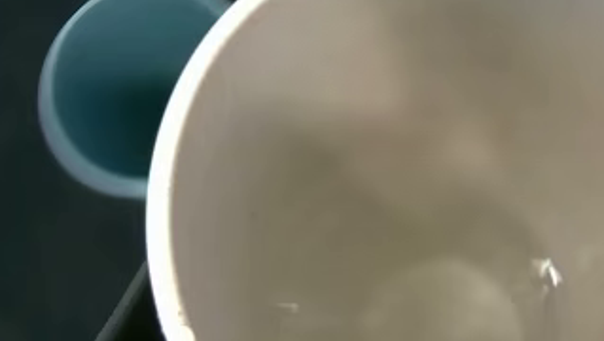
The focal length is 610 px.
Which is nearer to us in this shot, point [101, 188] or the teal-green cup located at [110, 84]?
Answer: Point [101, 188].
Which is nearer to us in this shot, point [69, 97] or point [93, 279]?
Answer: Point [69, 97].
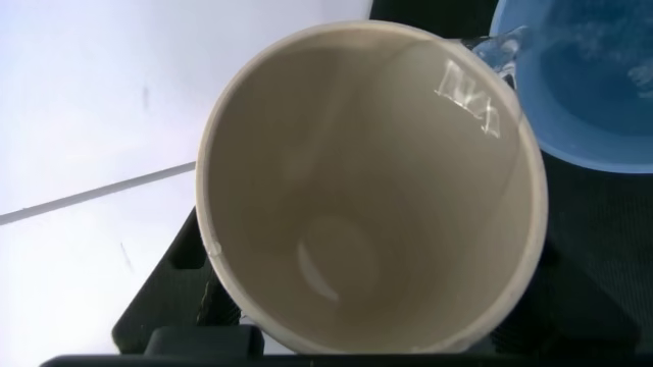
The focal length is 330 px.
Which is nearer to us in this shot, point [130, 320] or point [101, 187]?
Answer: Point [130, 320].
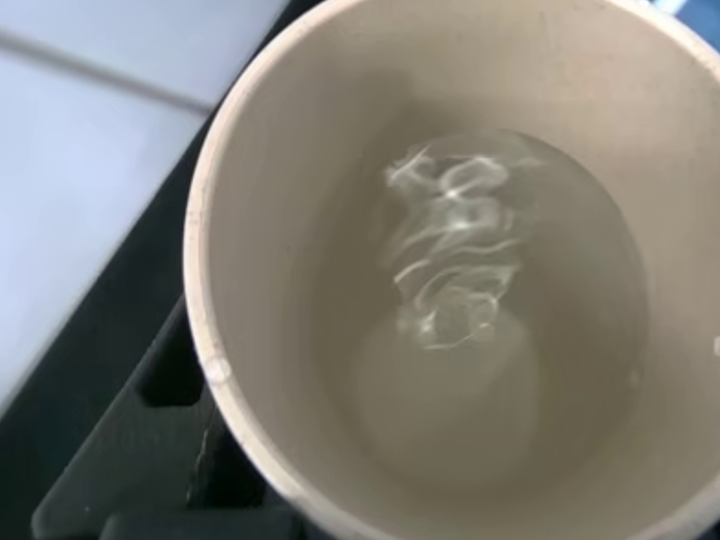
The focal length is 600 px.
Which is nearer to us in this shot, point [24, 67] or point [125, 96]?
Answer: Point [24, 67].
